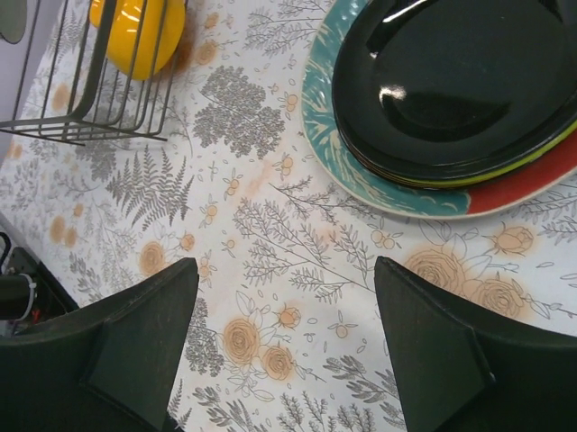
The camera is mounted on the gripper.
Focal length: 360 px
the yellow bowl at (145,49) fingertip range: 33 cm.
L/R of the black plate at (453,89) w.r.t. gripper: Right.
